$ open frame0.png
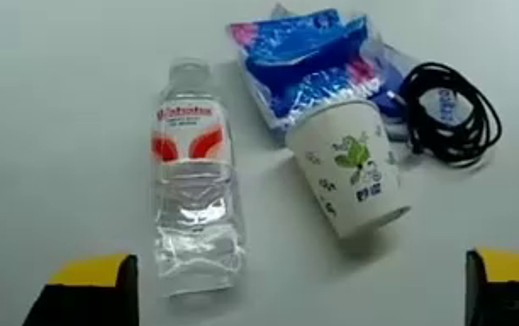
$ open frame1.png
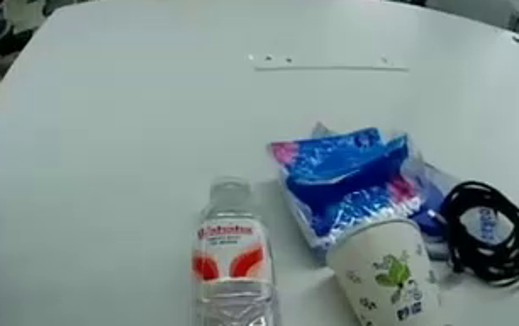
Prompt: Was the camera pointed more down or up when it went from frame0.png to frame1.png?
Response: up

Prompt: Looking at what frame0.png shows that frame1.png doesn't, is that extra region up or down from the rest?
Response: down

